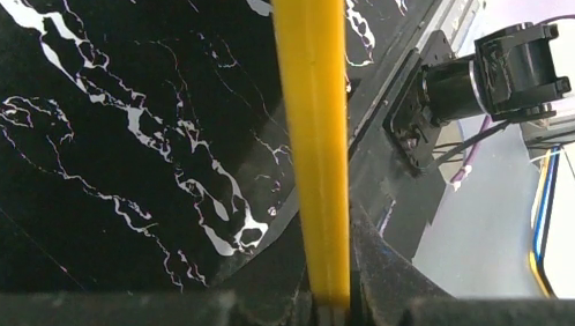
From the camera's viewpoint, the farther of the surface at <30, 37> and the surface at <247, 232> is the surface at <247, 232>.
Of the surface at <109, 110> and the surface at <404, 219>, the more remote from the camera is the surface at <404, 219>.
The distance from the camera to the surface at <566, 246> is 791 millimeters.
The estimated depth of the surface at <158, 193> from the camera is 272 millimeters.
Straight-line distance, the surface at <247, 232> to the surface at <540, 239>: 568 millimeters.
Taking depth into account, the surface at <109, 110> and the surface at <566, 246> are 787 millimeters apart.
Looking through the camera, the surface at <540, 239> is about 709 millimeters away.
